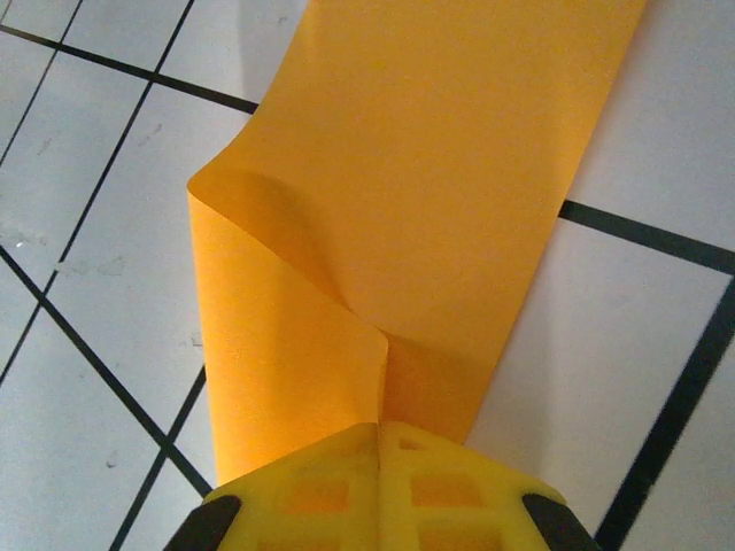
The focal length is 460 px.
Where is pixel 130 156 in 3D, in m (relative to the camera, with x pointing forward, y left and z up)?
(0.174, 0.092, 0.048)

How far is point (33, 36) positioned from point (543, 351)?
1.037 feet

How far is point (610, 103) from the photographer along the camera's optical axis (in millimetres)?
91

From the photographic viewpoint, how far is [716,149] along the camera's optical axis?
8.0 cm

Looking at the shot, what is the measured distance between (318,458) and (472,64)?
0.092 metres

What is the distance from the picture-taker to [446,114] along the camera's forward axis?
10.6cm

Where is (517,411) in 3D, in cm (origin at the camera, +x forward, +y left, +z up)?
(8.6, -2.9, -2.5)

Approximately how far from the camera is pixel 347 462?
7.3 centimetres

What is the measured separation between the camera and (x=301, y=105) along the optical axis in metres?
0.131

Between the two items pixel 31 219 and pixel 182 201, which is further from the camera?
pixel 31 219

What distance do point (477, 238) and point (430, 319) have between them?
0.020 meters

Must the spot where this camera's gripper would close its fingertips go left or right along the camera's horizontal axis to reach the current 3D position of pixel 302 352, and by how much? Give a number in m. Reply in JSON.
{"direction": "left", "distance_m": 0.017}

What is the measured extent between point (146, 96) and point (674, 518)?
20.6 centimetres

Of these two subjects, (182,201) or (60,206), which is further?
(60,206)

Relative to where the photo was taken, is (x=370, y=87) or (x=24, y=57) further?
(x=24, y=57)

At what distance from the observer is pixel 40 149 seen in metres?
0.215

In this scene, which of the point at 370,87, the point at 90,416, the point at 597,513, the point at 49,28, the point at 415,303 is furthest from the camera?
the point at 49,28

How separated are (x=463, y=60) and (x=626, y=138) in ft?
0.137

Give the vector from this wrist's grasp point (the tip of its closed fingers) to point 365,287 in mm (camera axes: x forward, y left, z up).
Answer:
(12, 2, 33)

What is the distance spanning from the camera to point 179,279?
0.143m

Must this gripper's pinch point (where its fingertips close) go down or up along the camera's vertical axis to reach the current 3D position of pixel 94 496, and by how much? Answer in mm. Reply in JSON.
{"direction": "down", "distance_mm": 33}

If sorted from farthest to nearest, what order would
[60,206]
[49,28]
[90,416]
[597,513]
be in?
[49,28] → [60,206] → [90,416] → [597,513]

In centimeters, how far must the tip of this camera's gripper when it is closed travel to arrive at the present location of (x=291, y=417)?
2.4

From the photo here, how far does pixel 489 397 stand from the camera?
89 millimetres

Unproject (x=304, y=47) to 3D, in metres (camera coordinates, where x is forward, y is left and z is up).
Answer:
(0.138, 0.019, 0.071)

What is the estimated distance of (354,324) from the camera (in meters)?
0.104

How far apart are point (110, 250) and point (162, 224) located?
0.028 metres
